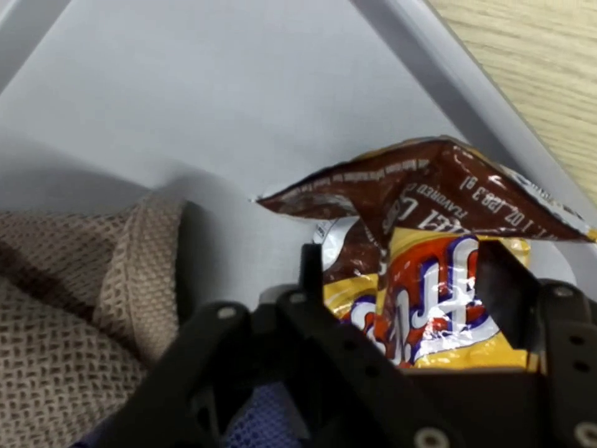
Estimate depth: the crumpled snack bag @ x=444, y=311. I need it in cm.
I'd estimate 19.0 centimeters.
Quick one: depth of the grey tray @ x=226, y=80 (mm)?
The depth is 205 millimeters.
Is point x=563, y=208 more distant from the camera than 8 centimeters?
Yes.
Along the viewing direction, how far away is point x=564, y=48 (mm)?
I'd estimate 175 millimeters.
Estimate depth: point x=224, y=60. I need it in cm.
Its depth is about 20.2 centimeters.
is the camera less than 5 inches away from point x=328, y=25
No.
